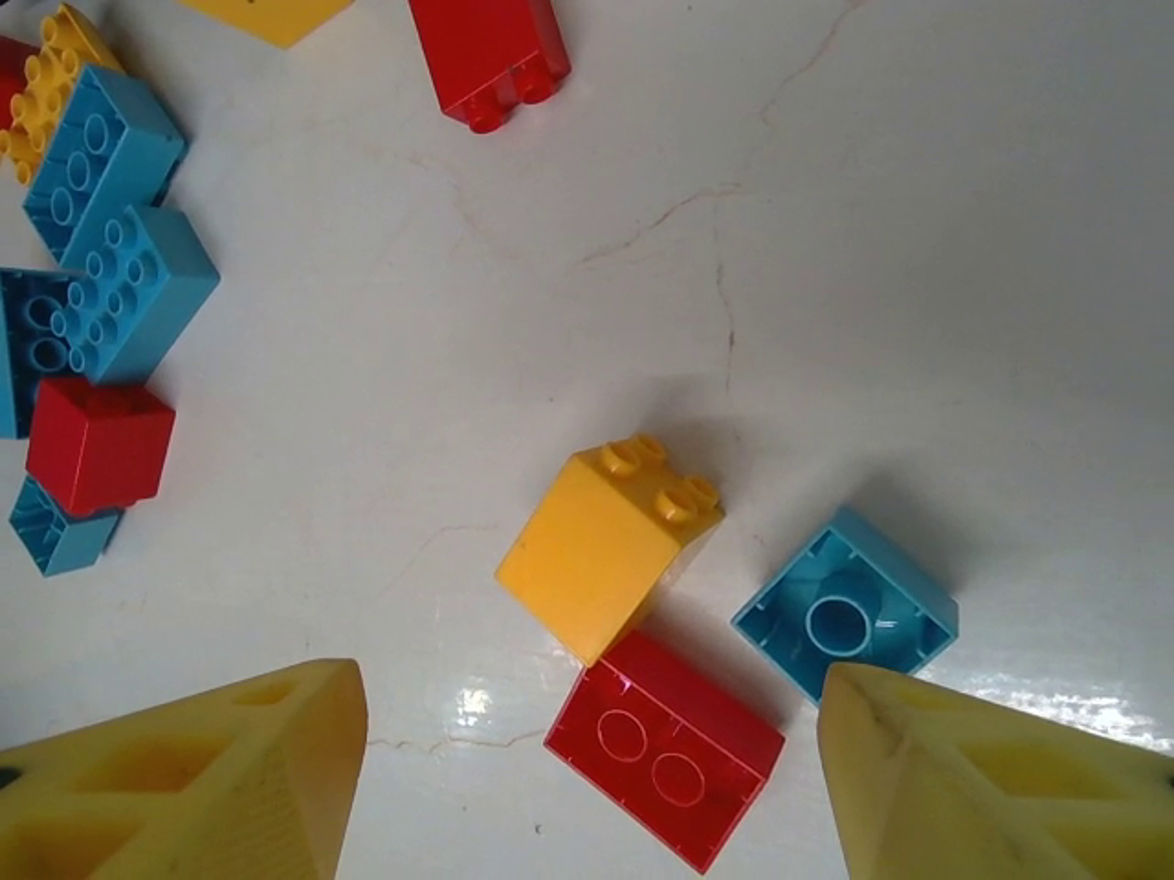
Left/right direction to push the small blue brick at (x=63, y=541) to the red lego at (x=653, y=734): right.
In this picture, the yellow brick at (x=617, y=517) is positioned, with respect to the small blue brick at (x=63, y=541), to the right.
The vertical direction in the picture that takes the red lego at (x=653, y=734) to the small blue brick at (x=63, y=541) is up.
